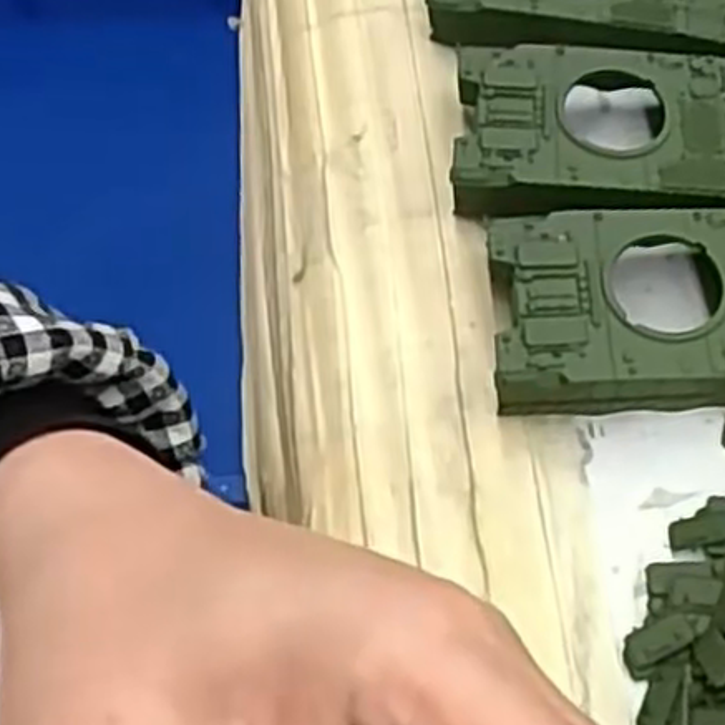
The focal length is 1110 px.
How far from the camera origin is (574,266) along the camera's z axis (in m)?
0.25

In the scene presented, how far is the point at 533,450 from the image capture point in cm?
25.4

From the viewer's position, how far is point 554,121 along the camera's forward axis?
0.27 m

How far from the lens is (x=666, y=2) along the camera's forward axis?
290 millimetres

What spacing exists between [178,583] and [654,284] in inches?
5.69

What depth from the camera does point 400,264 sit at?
0.909ft

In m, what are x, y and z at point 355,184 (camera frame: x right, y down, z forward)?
(-0.001, -0.047, 0.289)

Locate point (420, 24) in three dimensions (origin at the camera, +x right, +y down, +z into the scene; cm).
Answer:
(1.7, -9.8, 31.2)

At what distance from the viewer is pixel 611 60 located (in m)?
0.28

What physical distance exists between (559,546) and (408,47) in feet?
0.49

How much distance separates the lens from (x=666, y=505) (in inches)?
9.67

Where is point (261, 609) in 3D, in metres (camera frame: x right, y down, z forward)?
(-0.014, 0.036, 0.173)

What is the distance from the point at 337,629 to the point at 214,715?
23 millimetres

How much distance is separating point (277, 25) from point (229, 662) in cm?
21.2

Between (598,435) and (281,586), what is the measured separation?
0.11 meters

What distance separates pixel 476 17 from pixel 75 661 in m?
0.20

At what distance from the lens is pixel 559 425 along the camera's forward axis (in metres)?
0.26

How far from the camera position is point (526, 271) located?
0.825ft
